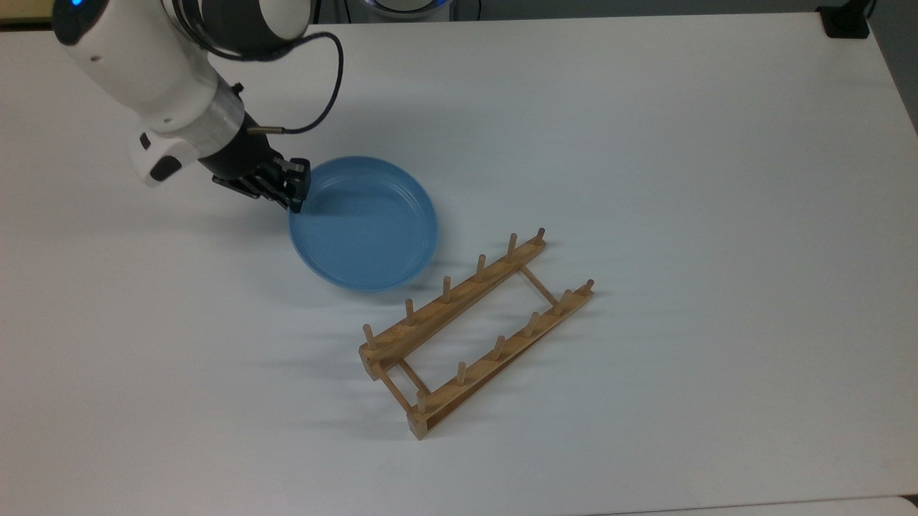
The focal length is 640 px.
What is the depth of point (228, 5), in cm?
53.6
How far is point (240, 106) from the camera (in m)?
0.662
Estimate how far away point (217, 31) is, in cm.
56.3
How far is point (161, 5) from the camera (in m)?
0.572
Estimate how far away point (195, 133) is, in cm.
62.7
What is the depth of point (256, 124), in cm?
70.1
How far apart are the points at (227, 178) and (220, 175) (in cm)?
0.8
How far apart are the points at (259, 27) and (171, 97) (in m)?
0.111
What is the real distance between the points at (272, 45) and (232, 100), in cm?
10.6
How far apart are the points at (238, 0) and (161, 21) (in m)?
0.080
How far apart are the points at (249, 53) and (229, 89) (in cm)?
7.8
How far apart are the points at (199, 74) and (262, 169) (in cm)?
14.8
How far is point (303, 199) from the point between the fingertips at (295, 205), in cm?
1.9
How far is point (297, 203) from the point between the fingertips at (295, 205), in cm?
2.4
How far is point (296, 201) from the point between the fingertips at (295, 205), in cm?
2.8
